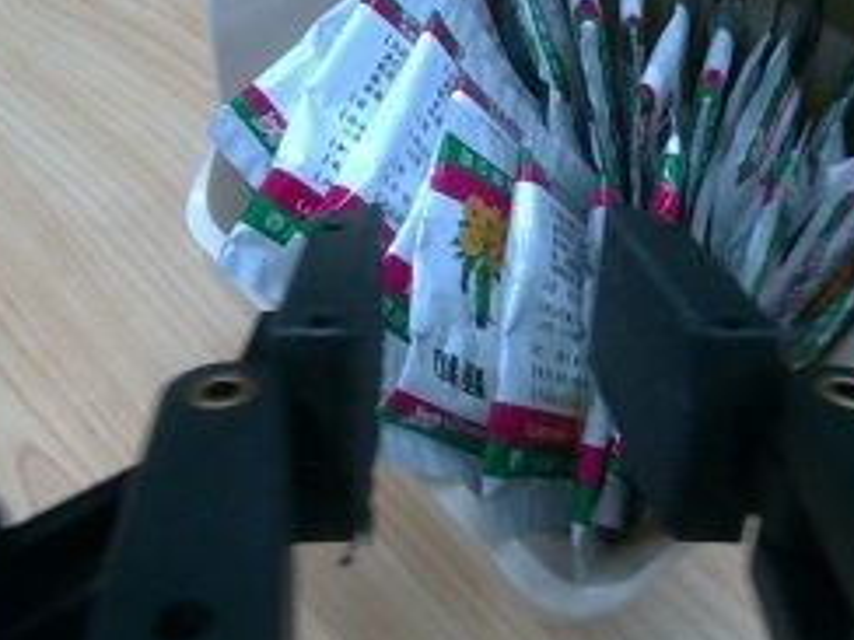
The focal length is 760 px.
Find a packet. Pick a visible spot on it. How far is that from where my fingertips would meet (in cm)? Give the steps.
Where the fingertips would meet: at (475, 281), depth ≈ 11.2 cm
Packet: at (435, 407), depth ≈ 14.7 cm
Forward = object depth - fingertip depth = 14.7 - 11.2 = 3.5 cm
Right of the fingertips ≈ -0.5 cm
Down from the fingertips ≈ 2.6 cm
Total distance = √(forward² + right² + down²) = √(3.5² + (-0.5)² + 2.6²) = 4.4 cm
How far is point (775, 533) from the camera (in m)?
0.072
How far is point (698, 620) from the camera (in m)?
0.189
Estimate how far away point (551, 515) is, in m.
0.143
